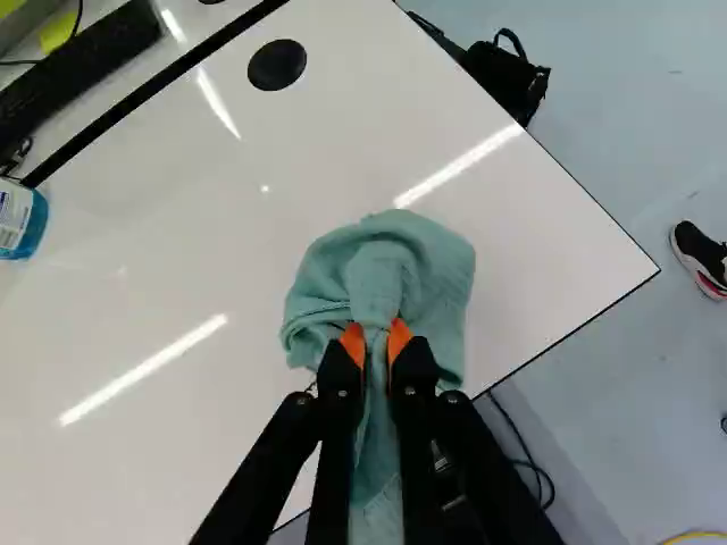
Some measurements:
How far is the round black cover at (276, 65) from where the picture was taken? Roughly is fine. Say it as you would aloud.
Three hundred eighty-three millimetres.
